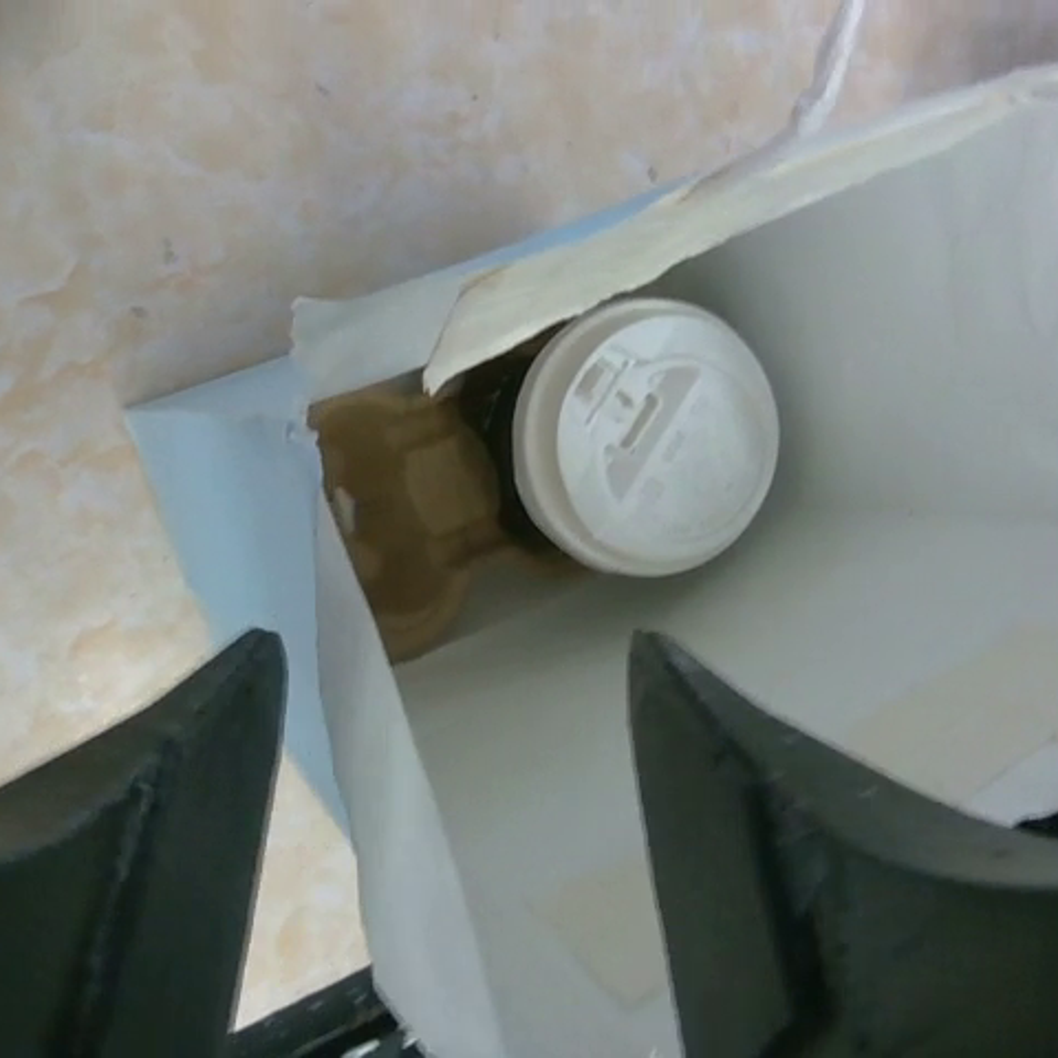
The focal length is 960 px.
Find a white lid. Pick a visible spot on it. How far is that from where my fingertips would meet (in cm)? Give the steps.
Where the fingertips would meet: at (454, 653), depth ~ 14.9 cm
White lid: at (642, 435), depth ~ 29.9 cm
Ahead = object depth - fingertip depth = 29.9 - 14.9 = 15.0 cm
Right of the fingertips ~ 5.9 cm
Down from the fingertips ~ -4.9 cm
Total distance = sqrt(ahead**2 + right**2 + down**2) = sqrt(15.0**2 + 5.9**2 + (-4.9)**2) = 16.8 cm
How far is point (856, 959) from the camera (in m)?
0.06
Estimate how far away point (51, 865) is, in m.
0.06
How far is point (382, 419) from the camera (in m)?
0.36
